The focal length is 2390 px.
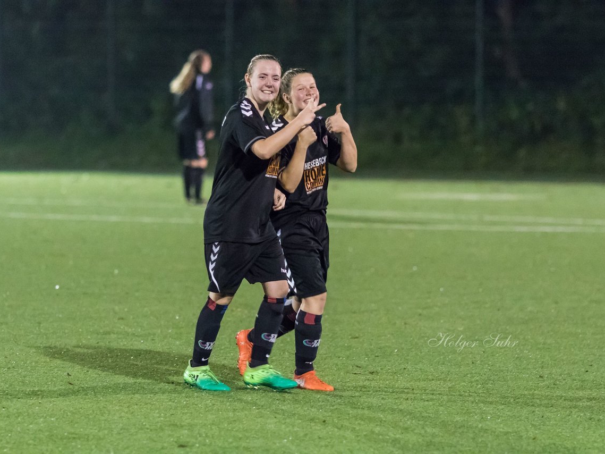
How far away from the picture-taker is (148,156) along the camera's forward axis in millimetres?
65875

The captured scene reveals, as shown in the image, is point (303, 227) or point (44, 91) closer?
point (303, 227)

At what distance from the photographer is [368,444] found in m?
10.1

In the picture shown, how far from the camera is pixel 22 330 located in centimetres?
1565

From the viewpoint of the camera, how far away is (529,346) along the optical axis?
592 inches

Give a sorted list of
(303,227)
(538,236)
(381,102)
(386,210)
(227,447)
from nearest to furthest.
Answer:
(227,447)
(303,227)
(538,236)
(386,210)
(381,102)

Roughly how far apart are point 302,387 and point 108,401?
1234 mm

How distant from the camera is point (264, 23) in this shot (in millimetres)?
68687

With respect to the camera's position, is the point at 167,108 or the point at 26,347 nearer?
the point at 26,347

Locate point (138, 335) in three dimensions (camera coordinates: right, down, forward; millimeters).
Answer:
(-1061, 705, 15508)

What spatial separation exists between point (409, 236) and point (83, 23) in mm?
44017

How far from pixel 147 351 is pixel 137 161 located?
50.8m

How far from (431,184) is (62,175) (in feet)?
33.0

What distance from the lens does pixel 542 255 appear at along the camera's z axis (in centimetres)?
2509

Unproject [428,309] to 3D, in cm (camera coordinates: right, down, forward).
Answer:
(95, 62, 1806)

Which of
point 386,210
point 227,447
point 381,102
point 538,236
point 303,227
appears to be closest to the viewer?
point 227,447

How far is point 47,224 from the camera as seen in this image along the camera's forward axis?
3133 cm

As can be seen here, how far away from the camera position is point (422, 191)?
151ft

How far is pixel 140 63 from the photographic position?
7056 centimetres

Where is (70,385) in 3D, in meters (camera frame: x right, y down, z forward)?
(-1.20, 0.82, 12.42)

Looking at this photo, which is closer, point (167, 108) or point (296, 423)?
point (296, 423)

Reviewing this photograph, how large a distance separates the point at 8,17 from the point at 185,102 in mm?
36503

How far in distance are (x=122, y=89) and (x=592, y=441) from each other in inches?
2377
